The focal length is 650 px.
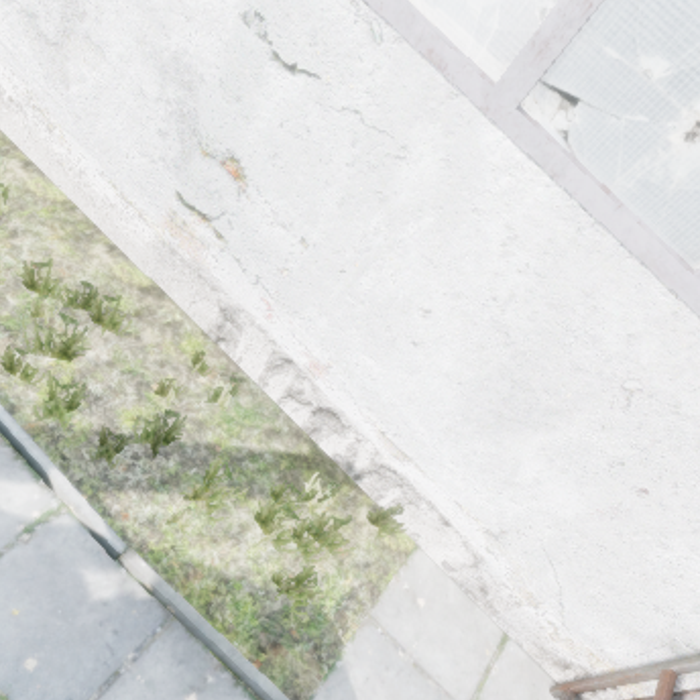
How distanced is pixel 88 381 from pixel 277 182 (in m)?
1.91

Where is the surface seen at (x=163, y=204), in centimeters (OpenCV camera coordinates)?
(-138, -104, 482)

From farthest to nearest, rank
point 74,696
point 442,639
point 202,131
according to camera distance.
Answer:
point 442,639, point 202,131, point 74,696

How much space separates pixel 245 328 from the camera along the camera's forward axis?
4.99 metres

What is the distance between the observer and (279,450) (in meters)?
4.97

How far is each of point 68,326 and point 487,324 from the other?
296 cm

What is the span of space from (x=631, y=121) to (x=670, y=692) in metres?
10.8

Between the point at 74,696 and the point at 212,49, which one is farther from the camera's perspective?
the point at 212,49

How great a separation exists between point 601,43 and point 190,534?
13552 mm

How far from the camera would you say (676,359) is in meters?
3.44

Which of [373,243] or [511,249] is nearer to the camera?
[511,249]

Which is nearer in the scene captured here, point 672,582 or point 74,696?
point 74,696

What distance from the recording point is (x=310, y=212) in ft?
13.7

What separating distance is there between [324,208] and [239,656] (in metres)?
2.80

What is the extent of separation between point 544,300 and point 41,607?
10.9 feet

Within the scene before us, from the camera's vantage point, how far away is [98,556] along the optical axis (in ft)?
12.6

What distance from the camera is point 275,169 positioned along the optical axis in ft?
13.7

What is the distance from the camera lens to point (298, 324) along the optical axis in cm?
468

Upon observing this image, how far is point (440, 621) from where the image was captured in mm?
4813

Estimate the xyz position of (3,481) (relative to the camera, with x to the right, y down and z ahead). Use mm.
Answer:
(-2168, 822, 3805)

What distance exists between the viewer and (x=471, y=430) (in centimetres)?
431

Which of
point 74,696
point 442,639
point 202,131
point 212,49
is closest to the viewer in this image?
point 74,696

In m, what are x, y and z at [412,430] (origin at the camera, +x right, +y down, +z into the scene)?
(0.42, 0.58, 4.58)
